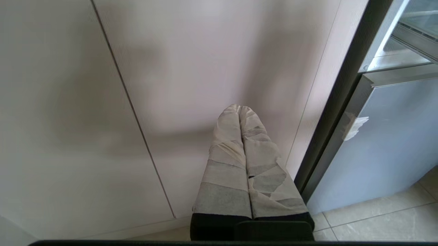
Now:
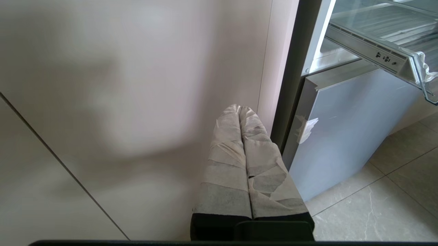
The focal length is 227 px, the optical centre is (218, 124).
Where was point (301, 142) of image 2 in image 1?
[346, 140]
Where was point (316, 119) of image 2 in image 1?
[366, 117]
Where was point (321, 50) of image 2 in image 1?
[385, 49]
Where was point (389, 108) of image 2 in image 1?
out of view
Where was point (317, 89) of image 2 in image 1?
[373, 85]
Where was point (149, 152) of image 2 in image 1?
[203, 121]
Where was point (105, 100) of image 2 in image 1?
[180, 66]
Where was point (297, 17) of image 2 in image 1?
[365, 12]
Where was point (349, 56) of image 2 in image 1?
[417, 58]
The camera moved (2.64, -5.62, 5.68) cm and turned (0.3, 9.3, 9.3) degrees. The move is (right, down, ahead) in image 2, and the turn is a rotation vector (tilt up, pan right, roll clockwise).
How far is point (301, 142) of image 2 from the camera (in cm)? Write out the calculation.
In image 1: (346, 140)
Lens distortion: small
With the camera's turn undone = (346, 140) rotated by (-0.3, -9.3, -9.3) degrees = (302, 123)
Shift in y = 123 - 142 = -19 px
Pixels from centre = 123 - 124 = -1 px
Depth = (focal length * move down - pixels from centre * move ahead) / shift = (227 * (-5.62) - (-1) * 5.68) / (-19) = (-1275.74 - (-5.68)) / (-19) = -1270.06 / (-19) = 66.8 cm
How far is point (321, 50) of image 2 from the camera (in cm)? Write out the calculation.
In image 1: (385, 49)
Lens distortion: small
With the camera's turn undone = (385, 49) rotated by (-0.3, -9.3, -9.3) degrees = (321, 36)
Shift in y = 36 - 50 = -14 px
Pixels from centre = 36 - 124 = -88 px
Depth = (focal length * move down - pixels from centre * move ahead) / shift = (227 * (-5.62) - (-88) * 5.68) / (-14) = (-1275.74 - (-499.84)) / (-14) = -775.9 / (-14) = 55.4 cm
